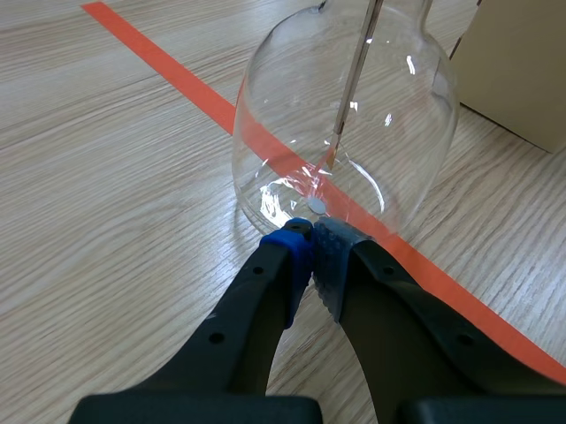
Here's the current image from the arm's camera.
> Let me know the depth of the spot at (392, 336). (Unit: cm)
~8.3cm
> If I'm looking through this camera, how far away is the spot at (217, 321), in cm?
~7.3cm
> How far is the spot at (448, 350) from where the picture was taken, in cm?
~6.4cm
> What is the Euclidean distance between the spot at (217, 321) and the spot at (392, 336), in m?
~0.041m
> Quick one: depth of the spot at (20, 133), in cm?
~20.8cm
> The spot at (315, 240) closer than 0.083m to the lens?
no
